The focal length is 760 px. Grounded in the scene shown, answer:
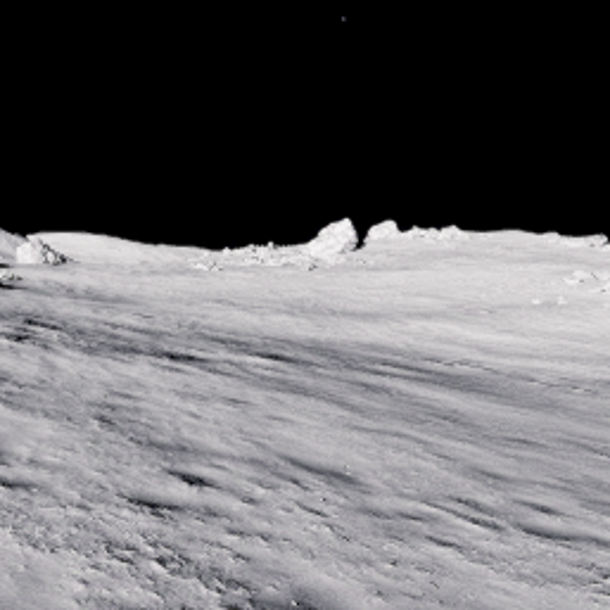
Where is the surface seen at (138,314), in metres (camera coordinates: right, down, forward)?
(-6.64, 0.42, 29.25)

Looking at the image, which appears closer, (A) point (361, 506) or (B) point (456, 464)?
(A) point (361, 506)

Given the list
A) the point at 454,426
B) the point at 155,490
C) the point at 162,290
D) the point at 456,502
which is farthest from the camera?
the point at 162,290

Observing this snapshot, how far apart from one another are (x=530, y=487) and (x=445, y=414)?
475 cm

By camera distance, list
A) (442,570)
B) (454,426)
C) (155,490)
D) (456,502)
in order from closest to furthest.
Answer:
(442,570)
(155,490)
(456,502)
(454,426)

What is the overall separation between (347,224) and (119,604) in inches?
2142

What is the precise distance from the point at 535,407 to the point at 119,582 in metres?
13.9

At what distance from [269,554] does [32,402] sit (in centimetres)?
519

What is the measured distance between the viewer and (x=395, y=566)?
664 cm

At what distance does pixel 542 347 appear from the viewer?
31.0m

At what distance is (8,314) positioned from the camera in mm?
21877

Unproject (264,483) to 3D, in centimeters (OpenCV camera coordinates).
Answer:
(-49, 194, 831)

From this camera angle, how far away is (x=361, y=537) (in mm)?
7186

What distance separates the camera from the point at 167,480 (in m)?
7.68

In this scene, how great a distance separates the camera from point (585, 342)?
32.9 meters

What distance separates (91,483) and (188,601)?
2.43 metres

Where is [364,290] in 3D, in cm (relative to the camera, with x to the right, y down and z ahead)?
(285, -70, 4426)

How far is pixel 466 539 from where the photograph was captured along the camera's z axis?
7.77 meters

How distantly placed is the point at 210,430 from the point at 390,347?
56.5ft

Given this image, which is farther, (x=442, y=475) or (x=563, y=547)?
(x=442, y=475)

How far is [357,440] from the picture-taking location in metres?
11.4

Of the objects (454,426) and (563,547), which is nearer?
(563,547)

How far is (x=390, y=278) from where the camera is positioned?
4777 cm
